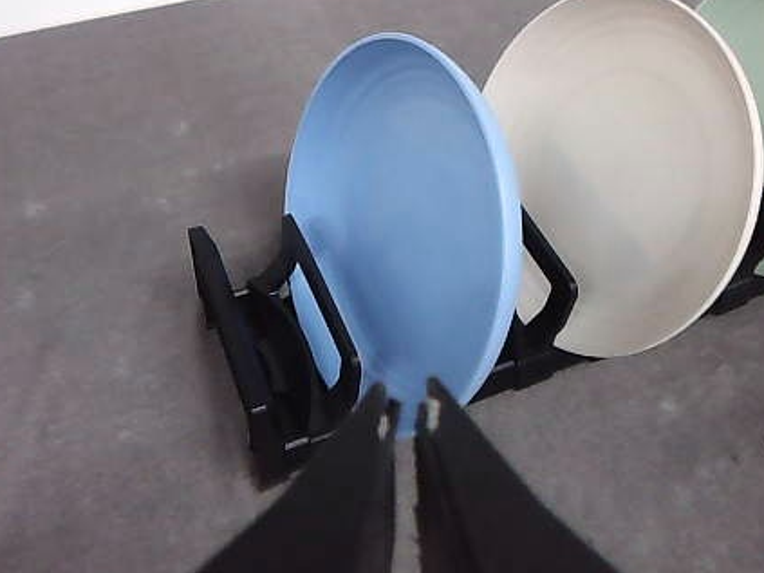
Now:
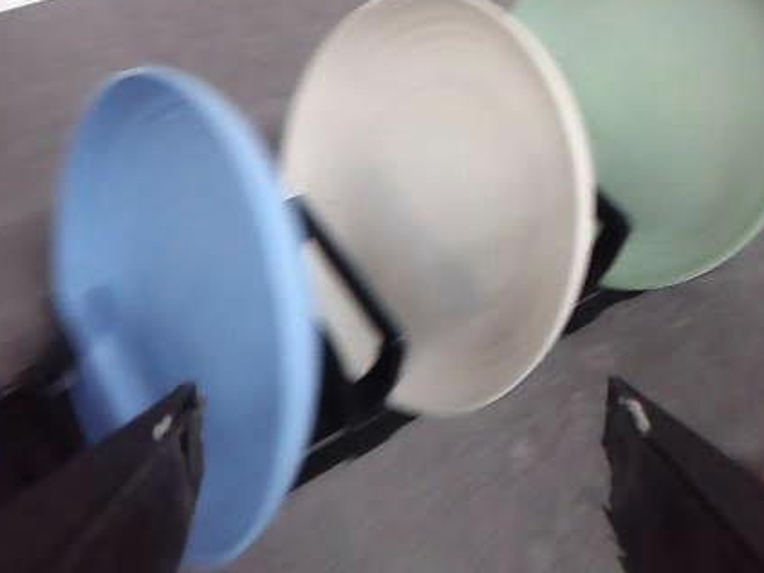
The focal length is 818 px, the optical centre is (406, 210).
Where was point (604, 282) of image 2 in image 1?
[756, 270]
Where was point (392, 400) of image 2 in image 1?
[559, 341]
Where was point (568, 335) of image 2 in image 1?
[717, 314]
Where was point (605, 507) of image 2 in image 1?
[744, 464]
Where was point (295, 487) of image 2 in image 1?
[470, 402]
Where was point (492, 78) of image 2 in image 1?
[679, 68]
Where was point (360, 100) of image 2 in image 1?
[549, 83]
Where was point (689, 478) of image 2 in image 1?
on the gripper
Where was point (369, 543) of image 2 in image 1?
[529, 460]
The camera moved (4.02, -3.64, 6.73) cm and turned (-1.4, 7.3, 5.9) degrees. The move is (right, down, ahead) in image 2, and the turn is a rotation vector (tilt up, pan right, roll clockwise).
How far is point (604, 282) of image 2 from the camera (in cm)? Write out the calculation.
In image 1: (756, 270)
Lens distortion: small
With the camera's turn undone = (756, 270) rotated by (1.4, -7.3, -5.9) degrees = (641, 218)
Parallax in y = 218 - 282 = -64 px
Pixels from centre = 218 - 210 = 8 px
Depth = (focal length · move down - pixels from centre · move ahead) / parallax = (818 · (-3.64) - 8 · 6.73) / (-64) = (-2977.52 - 53.84) / (-64) = -3031.36 / (-64) = 47.4 cm
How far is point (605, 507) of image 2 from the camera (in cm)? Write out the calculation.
In image 1: (744, 464)
Lens distortion: small
With the camera's turn undone = (744, 464) rotated by (1.4, -7.3, -5.9) degrees = (648, 403)
Parallax in y = 403 - 507 = -104 px
Pixels from centre = 403 - 210 = 193 px
Depth = (focal length · move down - pixels from centre · move ahead) / parallax = (818 · (-3.64) - 193 · 6.73) / (-104) = (-2977.52 - 1298.89) / (-104) = -4276.41 / (-104) = 41.1 cm
